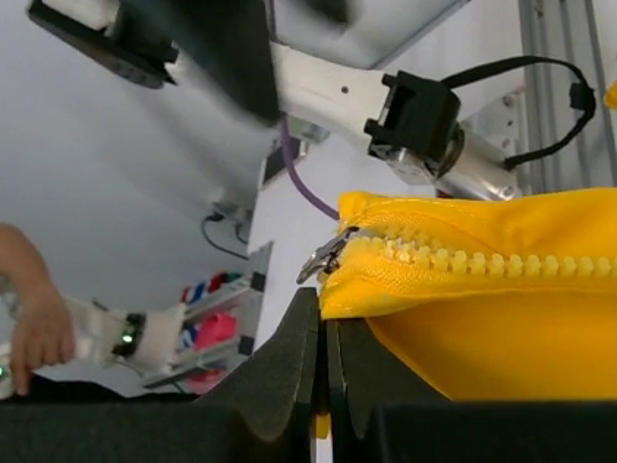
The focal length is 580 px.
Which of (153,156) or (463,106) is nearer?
(463,106)

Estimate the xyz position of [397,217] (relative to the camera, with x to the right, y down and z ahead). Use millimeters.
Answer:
(21, -3, 136)

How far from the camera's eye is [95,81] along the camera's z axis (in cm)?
109.7

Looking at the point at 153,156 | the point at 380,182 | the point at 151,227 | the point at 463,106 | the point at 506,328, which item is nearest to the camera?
the point at 506,328

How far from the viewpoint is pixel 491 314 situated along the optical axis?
0.457 feet

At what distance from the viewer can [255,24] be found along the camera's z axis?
6.13 inches

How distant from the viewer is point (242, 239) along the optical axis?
1425 mm

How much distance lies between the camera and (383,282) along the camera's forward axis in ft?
0.401

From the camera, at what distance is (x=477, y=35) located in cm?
70.5

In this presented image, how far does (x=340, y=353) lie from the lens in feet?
0.324

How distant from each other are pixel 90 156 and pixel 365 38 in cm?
72.8

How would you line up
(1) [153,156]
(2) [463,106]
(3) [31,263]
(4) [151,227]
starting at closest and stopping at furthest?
(2) [463,106] < (3) [31,263] < (1) [153,156] < (4) [151,227]

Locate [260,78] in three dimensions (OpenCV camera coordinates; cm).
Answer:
(-1.2, -4.0, 14.9)

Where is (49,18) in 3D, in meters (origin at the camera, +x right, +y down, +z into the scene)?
(-0.213, -0.175, 0.475)

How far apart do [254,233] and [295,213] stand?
0.140 meters

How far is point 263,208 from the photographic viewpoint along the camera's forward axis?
106.2 cm

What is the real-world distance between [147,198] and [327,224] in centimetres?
74.9

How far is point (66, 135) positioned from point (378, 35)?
2.408 ft

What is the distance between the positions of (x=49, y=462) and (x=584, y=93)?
571 mm

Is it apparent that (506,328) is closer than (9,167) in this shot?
Yes

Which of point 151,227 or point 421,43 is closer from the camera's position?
point 421,43

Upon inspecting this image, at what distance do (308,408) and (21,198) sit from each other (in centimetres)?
158.5

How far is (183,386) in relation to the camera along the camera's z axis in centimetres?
109.8
